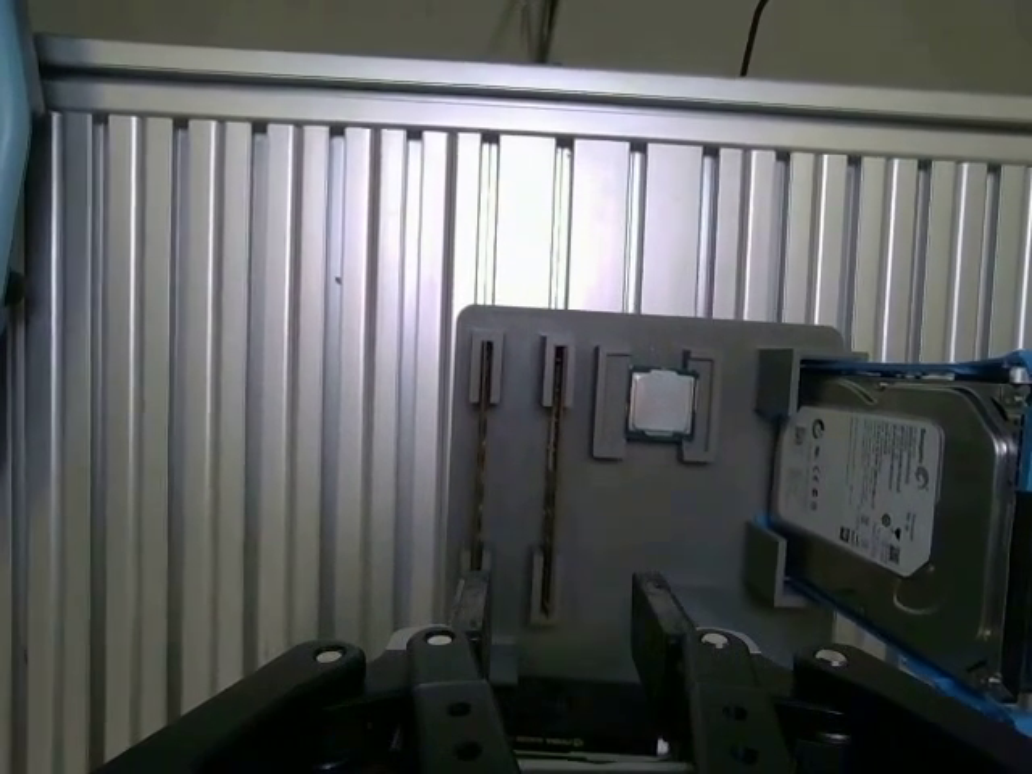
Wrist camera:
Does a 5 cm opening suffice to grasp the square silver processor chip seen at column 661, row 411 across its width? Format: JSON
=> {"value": true}
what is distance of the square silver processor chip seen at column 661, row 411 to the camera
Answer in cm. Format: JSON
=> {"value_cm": 32.3}
